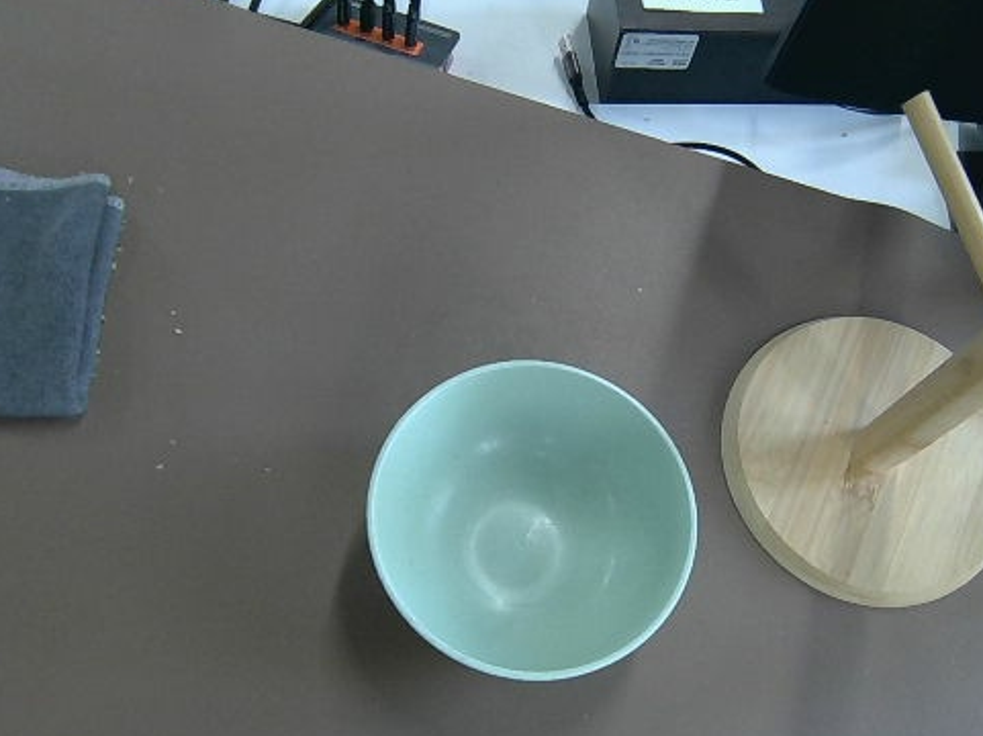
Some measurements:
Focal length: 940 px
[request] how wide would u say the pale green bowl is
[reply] 0.133 meters.
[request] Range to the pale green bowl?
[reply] 0.428 meters.
